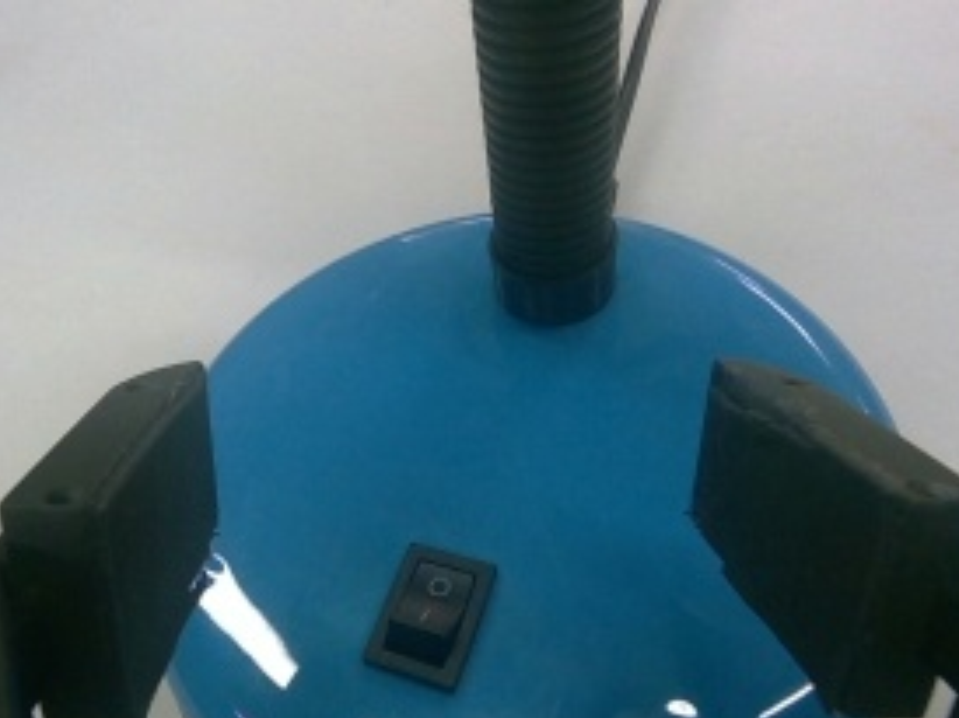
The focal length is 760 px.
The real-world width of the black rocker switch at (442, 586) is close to 1.4 centimetres.
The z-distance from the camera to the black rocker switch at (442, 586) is 11.9 centimetres.
